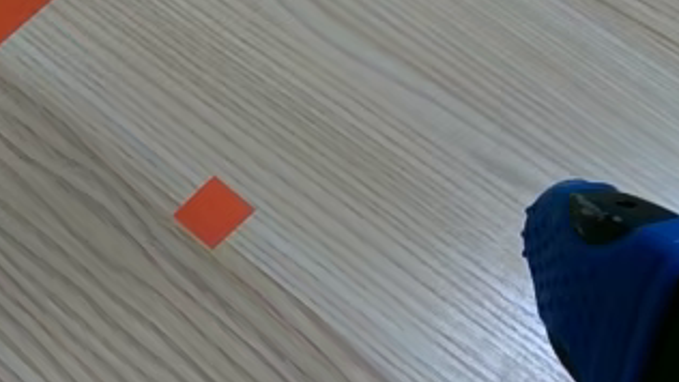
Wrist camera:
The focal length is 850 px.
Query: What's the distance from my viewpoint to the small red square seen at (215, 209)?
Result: ~28.7 centimeters
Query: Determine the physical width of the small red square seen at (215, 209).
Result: ~1.9 centimeters
